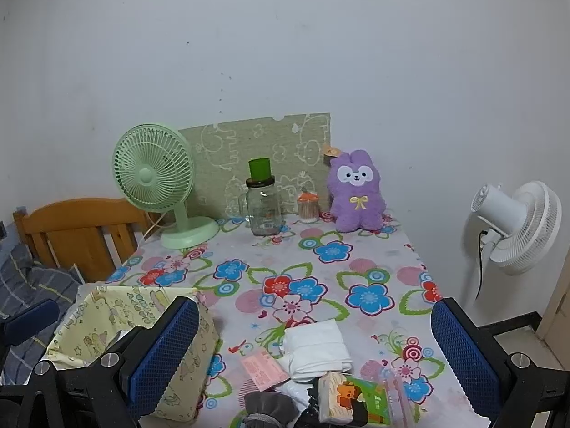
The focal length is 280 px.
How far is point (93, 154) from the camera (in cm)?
73.5
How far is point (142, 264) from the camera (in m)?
0.60
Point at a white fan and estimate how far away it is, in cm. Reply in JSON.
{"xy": [525, 221], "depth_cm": 61.5}
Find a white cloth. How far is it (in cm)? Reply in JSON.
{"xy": [315, 350], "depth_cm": 29.4}
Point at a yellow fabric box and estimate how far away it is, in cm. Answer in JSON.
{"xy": [108, 311], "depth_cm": 34.3}
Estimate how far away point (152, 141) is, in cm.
52.4
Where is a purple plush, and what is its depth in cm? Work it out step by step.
Position in the image: (353, 181)
Endpoints: (332, 194), (378, 188)
Span in pixels = √((378 − 332)² + (194 − 188)²) = 46 px
Physical span ≈ 11.9 cm
Depth = focal length × physical span / span in pixels = 280 × 11.9 / 46 = 72.4 cm
